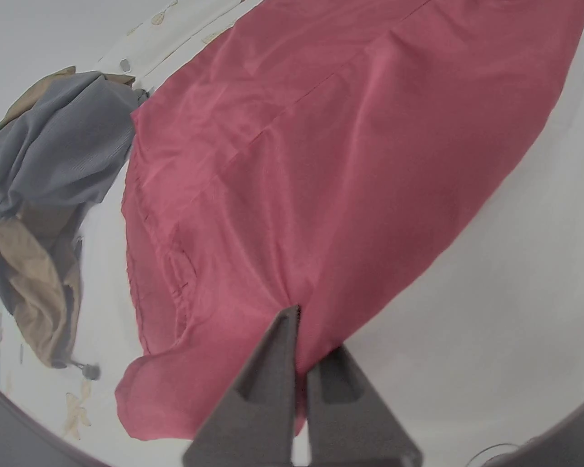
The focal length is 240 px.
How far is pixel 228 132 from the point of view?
0.155 m

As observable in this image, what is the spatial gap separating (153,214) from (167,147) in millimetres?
69

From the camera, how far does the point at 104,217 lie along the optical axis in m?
0.214

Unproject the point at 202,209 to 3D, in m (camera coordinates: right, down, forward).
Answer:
(-0.054, -0.013, 0.138)

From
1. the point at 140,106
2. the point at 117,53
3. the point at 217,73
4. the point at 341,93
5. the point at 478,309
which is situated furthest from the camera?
the point at 117,53

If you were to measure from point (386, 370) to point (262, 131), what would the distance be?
14.1 centimetres

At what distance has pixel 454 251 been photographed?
0.270ft

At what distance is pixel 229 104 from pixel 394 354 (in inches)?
7.59

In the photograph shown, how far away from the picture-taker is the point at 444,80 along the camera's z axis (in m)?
0.092

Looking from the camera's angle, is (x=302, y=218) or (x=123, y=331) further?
(x=123, y=331)

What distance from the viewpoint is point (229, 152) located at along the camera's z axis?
146mm

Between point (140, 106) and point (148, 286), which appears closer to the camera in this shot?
point (148, 286)

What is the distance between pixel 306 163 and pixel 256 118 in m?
0.060

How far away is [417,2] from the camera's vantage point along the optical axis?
4.63 inches

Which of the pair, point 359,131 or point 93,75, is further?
point 93,75

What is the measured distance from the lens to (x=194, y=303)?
0.127 meters

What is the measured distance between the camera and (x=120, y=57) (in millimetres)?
403

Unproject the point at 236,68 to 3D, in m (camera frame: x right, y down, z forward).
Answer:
(-0.055, -0.157, 0.188)

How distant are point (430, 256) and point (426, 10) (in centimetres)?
18.6

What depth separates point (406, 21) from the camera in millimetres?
117

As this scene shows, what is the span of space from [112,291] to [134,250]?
0.043m

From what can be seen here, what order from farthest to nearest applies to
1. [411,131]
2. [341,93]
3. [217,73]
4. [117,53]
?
[117,53], [217,73], [341,93], [411,131]

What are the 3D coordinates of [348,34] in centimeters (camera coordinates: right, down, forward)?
(4.5, -15.4, 13.9)
